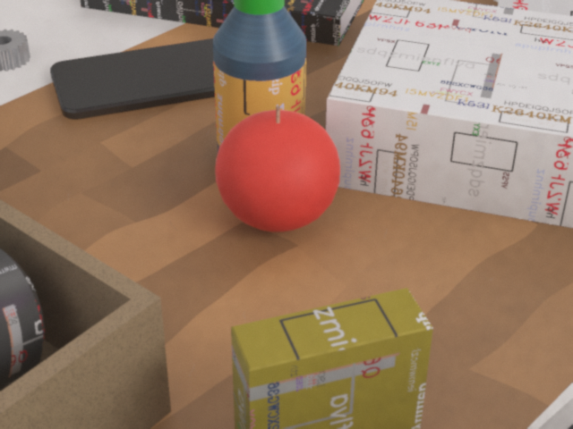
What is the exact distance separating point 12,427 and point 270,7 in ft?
0.967

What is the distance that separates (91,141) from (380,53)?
0.201 m

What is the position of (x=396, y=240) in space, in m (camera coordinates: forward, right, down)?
(0.604, 0.065, 0.016)

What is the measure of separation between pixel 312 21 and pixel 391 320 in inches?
15.96

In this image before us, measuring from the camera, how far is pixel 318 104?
0.726 meters

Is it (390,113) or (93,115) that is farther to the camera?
(93,115)

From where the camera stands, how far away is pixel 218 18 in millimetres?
811

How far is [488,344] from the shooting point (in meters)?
0.536

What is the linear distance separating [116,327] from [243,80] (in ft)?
0.717

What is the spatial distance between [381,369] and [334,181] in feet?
0.570

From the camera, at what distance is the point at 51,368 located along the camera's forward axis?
0.418m

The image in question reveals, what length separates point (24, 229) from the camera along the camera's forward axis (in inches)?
19.31

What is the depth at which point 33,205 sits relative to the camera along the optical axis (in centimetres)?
63.0

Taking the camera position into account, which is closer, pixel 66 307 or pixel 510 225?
pixel 66 307

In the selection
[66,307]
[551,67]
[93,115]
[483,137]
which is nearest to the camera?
[66,307]

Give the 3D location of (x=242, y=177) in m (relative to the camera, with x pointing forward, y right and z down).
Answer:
(0.571, -0.025, -0.021)

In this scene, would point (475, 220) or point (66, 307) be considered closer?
point (66, 307)

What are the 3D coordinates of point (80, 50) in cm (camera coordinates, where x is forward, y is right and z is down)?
(78.6, -15.9, -12.6)

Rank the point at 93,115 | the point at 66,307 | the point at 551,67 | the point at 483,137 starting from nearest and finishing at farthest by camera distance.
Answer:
the point at 66,307, the point at 483,137, the point at 551,67, the point at 93,115

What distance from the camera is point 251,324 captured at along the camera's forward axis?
0.430 metres

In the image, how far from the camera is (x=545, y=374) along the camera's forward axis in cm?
52.0

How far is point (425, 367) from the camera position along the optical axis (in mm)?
444
